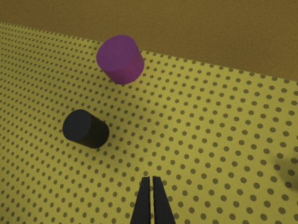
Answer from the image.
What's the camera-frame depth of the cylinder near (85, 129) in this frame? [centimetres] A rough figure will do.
About 15 centimetres.
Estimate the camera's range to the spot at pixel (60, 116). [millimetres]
About 200 millimetres.
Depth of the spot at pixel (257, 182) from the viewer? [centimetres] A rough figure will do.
About 13 centimetres.
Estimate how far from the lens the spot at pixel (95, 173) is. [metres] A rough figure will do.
About 0.17 metres.
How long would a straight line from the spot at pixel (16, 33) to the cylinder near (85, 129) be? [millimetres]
About 240 millimetres.
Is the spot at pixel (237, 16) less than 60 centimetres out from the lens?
No.
